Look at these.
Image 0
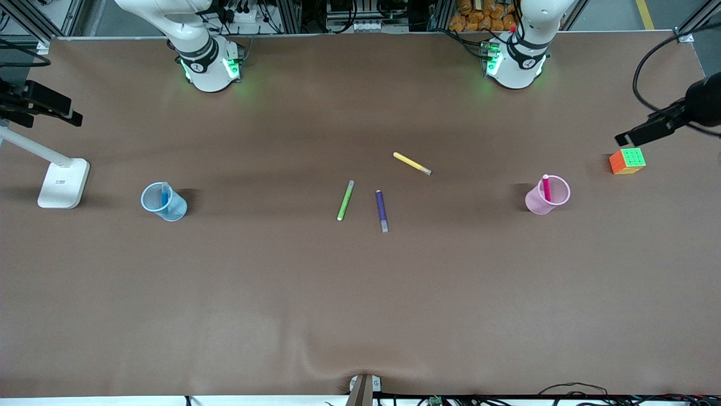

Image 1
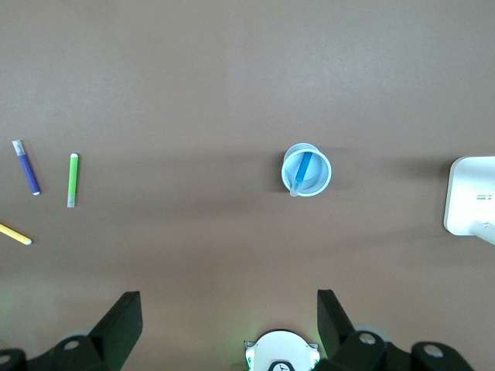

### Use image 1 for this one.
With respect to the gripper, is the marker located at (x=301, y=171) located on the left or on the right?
right

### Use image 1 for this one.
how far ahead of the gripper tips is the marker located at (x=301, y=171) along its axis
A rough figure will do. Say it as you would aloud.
forty-three centimetres

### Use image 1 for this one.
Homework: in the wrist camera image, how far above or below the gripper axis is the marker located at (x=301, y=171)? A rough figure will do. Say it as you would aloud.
four centimetres up

